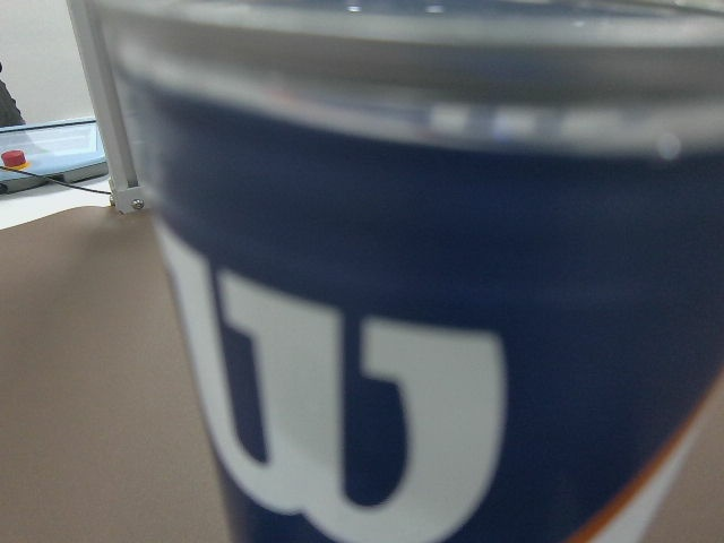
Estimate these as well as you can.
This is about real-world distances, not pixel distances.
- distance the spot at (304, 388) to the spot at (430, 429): 4.4 centimetres.
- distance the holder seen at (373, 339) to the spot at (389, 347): 0.6 centimetres.
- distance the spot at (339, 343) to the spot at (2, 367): 25.3 centimetres.
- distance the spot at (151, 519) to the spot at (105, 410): 7.8 centimetres.
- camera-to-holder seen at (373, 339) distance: 17.0 centimetres.
